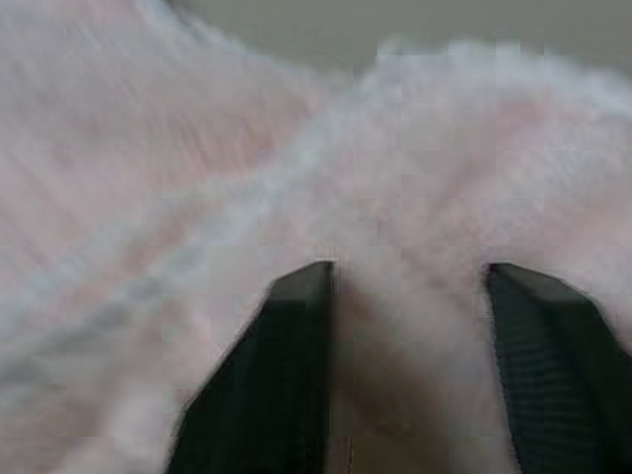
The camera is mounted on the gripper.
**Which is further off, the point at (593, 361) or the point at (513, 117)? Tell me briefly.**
Farther: the point at (513, 117)

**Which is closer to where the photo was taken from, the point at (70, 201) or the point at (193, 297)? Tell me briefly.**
the point at (193, 297)

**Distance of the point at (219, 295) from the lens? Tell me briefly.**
Depth: 10.5 centimetres.

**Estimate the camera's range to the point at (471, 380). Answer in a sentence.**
It's roughly 9.5 centimetres from the lens.

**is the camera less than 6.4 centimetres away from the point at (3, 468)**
no

